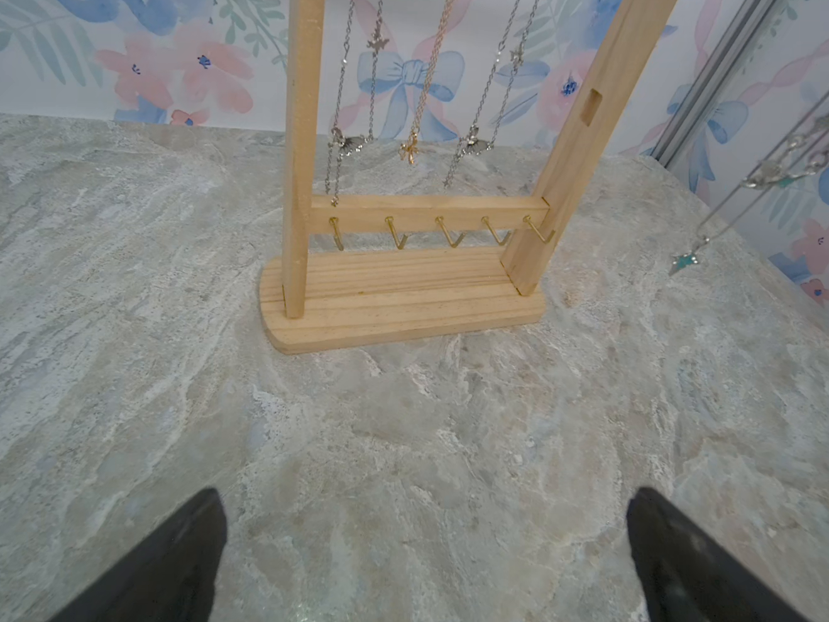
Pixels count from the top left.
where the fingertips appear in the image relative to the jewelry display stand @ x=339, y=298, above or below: below
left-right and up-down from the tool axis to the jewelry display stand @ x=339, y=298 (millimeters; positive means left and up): (+72, -87)
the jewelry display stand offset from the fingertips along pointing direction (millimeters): 227
